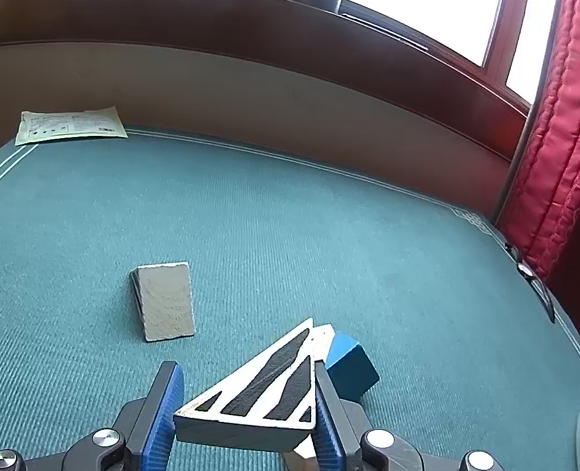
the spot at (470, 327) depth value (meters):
0.299
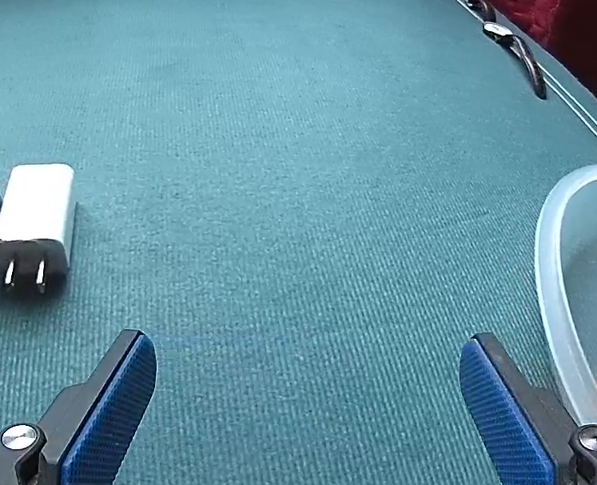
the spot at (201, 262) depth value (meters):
0.204
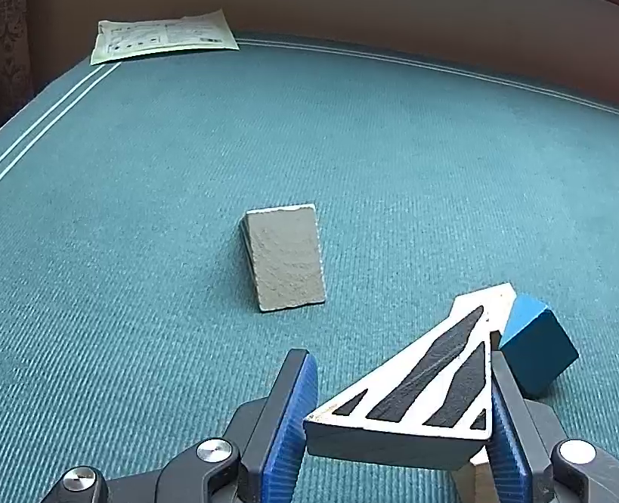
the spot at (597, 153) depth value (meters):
0.357
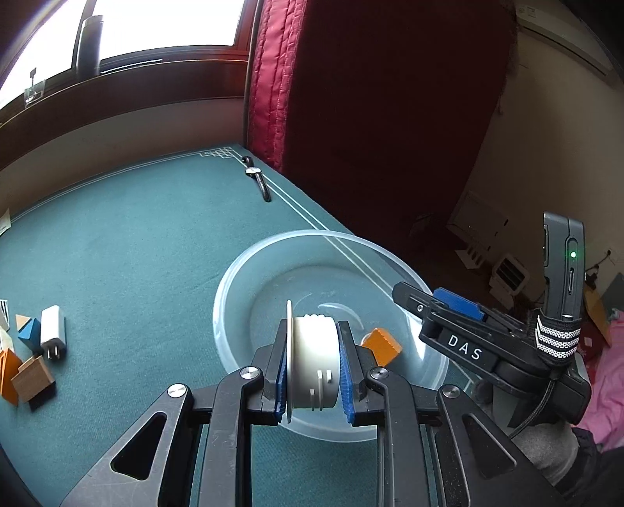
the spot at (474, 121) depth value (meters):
0.889
